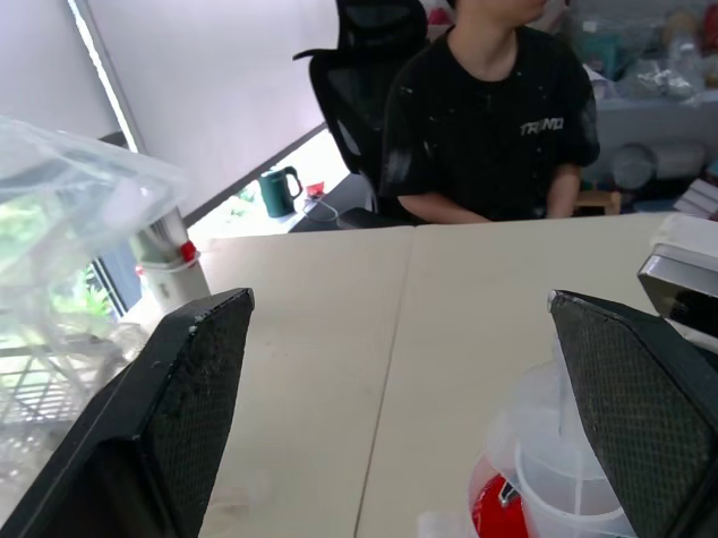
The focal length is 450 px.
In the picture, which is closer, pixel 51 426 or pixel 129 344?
pixel 51 426

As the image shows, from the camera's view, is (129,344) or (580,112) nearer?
(129,344)

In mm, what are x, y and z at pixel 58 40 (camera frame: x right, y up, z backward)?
(-585, 446, -860)

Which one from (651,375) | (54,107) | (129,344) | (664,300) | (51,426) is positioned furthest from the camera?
(54,107)

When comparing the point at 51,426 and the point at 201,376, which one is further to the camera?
the point at 51,426

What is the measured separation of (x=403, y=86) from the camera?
92.9 centimetres

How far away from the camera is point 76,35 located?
887 mm

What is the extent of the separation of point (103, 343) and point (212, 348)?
24.9 cm

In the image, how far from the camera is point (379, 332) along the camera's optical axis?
496 millimetres

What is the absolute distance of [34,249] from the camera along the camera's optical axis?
260 mm

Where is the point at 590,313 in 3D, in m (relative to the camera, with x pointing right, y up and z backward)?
(0.045, -0.009, -0.086)

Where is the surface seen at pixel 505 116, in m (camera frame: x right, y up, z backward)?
(0.299, 0.312, -0.911)

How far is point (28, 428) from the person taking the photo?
0.243 m

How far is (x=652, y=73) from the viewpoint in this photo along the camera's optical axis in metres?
1.320

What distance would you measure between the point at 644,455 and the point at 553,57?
40.47 inches

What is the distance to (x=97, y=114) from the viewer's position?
0.939m

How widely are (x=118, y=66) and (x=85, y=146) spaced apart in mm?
833

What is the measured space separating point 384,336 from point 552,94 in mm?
720

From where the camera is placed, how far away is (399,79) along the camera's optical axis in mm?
939

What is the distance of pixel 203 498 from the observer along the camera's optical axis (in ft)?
0.238

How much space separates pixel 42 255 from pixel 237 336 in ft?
0.776

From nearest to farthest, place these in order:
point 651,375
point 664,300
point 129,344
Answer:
point 651,375 → point 664,300 → point 129,344
